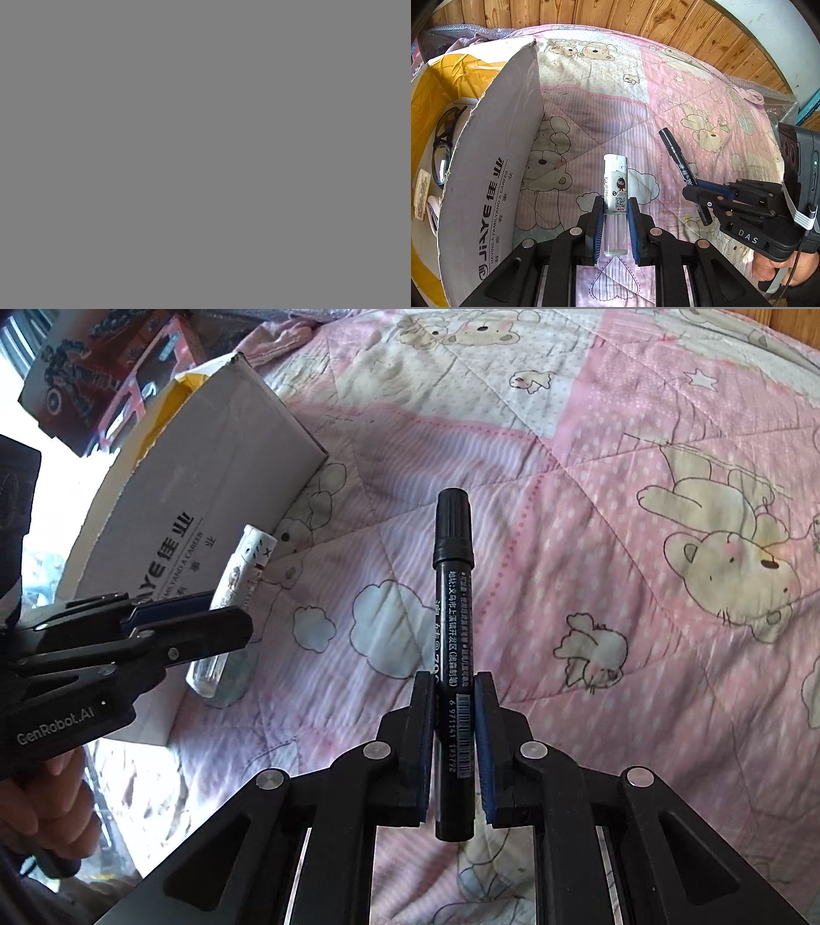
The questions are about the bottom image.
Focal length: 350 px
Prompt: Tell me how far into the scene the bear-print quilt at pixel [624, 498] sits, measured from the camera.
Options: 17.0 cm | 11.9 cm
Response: 17.0 cm

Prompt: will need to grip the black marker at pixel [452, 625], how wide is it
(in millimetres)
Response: 13 mm

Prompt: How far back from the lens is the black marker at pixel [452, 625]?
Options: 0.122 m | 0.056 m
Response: 0.122 m

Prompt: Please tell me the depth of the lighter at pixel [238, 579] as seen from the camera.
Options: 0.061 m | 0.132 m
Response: 0.132 m

